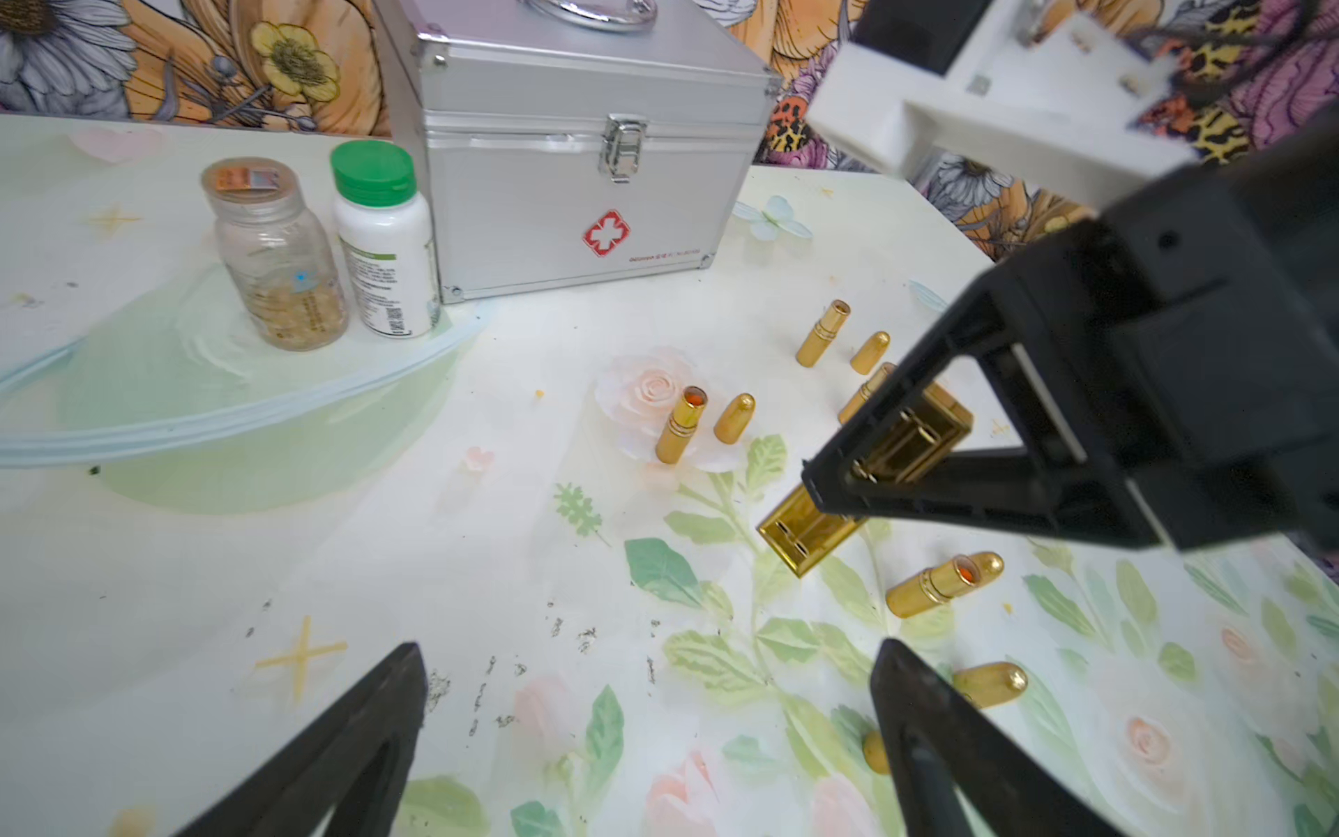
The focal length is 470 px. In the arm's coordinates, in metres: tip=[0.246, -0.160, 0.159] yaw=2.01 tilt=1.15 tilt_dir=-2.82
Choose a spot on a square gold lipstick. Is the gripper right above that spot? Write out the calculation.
Square gold lipstick: at (803, 540)
Going straight down, the gripper lands at: (570, 743)
Error right in the image ≈ 0.066 m
Error up in the image ≈ 0.049 m
Image right, in the arm's axes = (cos(yaw), sin(yaw)) = (cos(2.01), sin(2.01)) = (-0.425, 0.905)
Image up, in the arm's axes = (-sin(yaw), cos(yaw)) = (-0.905, -0.425)
Move = error right × image right + error up × image up = 0.066 × (-0.425, 0.905) + 0.049 × (-0.905, -0.425) = (-0.072, 0.039) m
Goal = tip + move = (0.246, -0.160) + (-0.072, 0.039) = (0.174, -0.121) m
Distance to move = √((-0.072)² + 0.039²) = 0.082 m
Lined up (within 0.02 m)? 0.082 ≥ 0.02, so no
